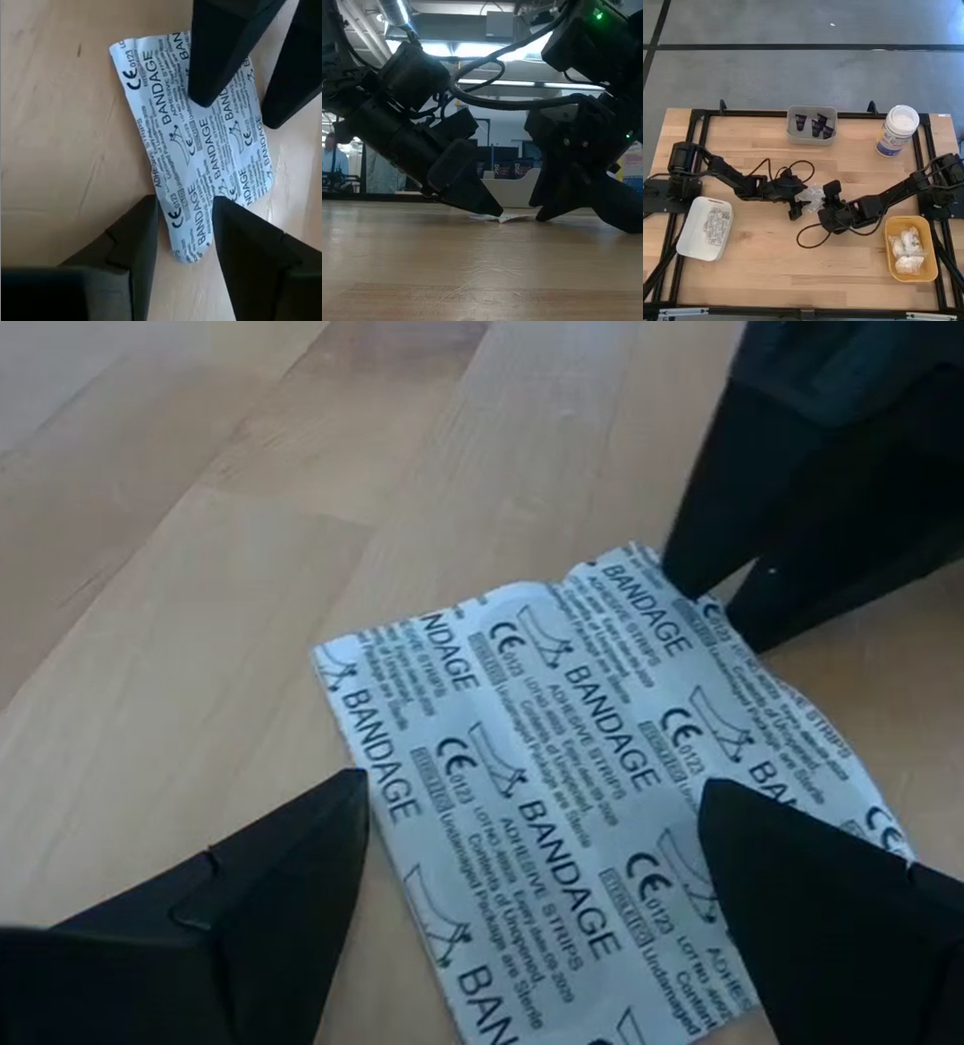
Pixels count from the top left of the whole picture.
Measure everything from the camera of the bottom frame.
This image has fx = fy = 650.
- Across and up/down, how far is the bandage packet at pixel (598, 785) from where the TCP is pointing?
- Pointing the fingers straight at the bandage packet at pixel (598, 785) calls for a shift of 0.8 cm to the right and 1.0 cm up.
